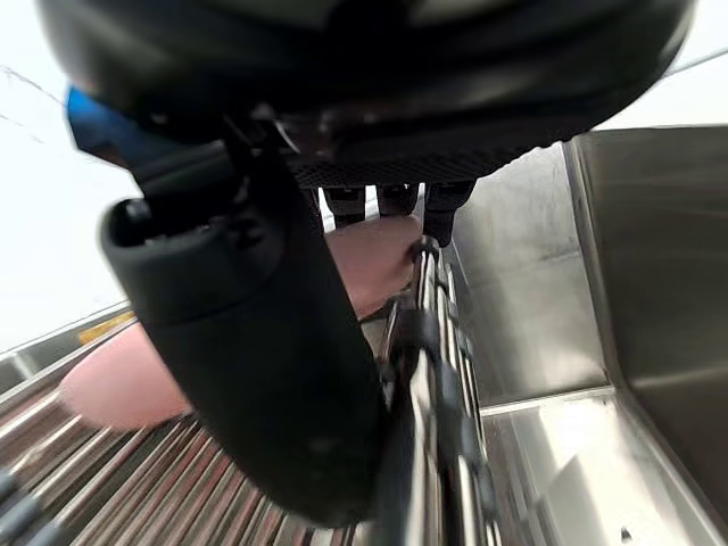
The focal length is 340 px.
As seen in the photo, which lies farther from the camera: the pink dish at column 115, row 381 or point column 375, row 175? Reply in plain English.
Ranking the pink dish at column 115, row 381 and point column 375, row 175 by depth, the farther comes out as the pink dish at column 115, row 381.
